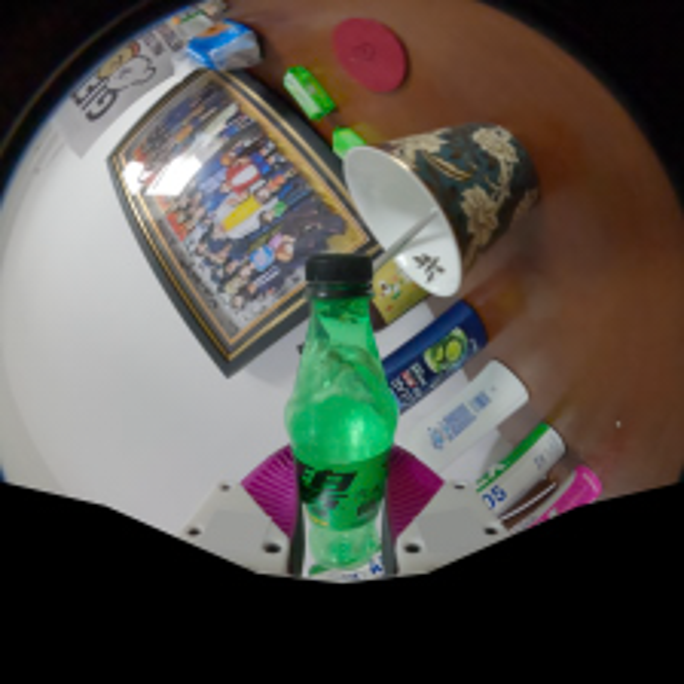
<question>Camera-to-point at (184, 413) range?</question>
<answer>19.0 inches</answer>
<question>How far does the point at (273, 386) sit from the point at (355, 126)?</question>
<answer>17.4 inches</answer>
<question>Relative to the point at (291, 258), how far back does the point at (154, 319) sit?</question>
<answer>2.4 inches</answer>
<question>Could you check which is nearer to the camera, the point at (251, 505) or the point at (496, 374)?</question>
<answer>the point at (251, 505)</answer>
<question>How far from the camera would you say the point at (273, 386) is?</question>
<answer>19.2 inches</answer>
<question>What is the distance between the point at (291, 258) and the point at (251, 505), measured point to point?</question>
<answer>13.8 inches</answer>
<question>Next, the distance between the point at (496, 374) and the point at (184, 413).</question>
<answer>22.8 inches</answer>
